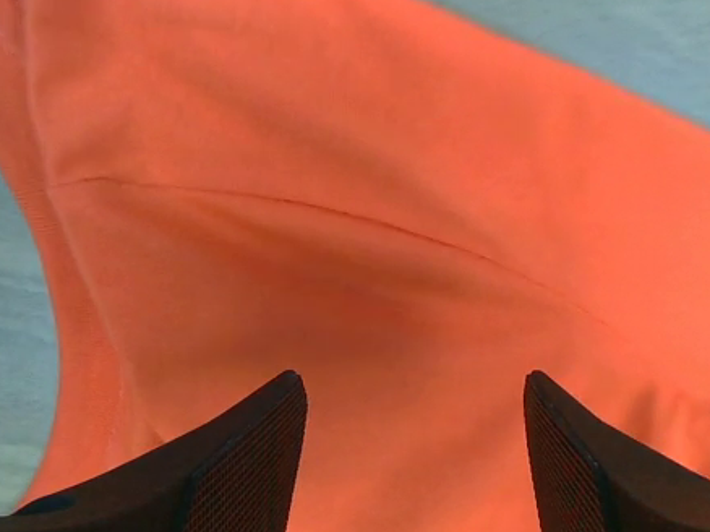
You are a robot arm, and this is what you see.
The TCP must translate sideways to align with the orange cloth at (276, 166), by four centimetres to the left.
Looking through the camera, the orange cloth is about seventeen centimetres away.
